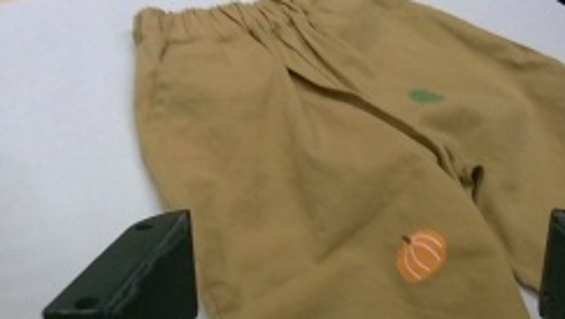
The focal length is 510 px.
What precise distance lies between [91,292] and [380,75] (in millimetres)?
345

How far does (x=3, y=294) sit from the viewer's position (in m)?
0.241

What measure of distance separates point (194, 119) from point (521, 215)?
0.210 m

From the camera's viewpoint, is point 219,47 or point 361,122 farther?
point 219,47

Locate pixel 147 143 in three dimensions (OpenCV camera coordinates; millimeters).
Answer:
(-79, -9, 311)

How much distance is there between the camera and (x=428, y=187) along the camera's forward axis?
27.0cm

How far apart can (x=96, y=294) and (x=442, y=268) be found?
0.211 meters

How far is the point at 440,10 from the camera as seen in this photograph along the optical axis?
444 millimetres

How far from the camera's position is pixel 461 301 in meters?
0.239

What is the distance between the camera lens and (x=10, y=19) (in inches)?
15.29

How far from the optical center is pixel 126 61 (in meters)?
0.369

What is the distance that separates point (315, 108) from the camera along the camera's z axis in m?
0.336

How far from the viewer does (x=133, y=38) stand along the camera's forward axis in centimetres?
37.2

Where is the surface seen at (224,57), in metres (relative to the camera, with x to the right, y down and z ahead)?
(-0.039, -0.069, 0.359)

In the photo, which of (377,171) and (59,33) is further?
(59,33)

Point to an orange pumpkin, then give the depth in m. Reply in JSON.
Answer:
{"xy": [422, 254], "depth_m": 0.254}

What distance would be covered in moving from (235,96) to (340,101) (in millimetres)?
68

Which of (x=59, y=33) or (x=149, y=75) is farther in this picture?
(x=59, y=33)

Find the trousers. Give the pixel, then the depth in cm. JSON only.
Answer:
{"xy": [361, 194], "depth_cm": 27.6}
